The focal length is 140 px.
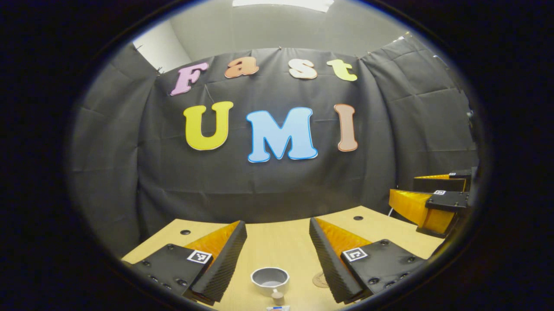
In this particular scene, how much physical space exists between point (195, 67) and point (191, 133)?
0.857ft

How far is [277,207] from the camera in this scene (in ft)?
0.997

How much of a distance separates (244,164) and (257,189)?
68mm

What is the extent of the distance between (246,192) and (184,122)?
26.2 cm

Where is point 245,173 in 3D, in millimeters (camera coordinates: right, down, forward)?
(-69, 34, 299)

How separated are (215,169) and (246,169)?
0.248 feet

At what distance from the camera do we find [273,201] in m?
0.303

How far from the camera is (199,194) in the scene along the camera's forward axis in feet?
0.963

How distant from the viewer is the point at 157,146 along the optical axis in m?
0.286

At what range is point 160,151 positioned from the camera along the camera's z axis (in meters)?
0.287

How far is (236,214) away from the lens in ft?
0.983

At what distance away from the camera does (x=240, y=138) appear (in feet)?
0.977

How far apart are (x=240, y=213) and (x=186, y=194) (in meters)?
0.152

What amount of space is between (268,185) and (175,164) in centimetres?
24.9

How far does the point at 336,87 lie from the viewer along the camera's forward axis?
0.307 m

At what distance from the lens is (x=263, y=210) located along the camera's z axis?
30.3 cm

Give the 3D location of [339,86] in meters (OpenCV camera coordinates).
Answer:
(0.178, -0.236, 0.307)

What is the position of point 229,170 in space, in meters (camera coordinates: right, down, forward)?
(-0.105, 0.027, 0.297)
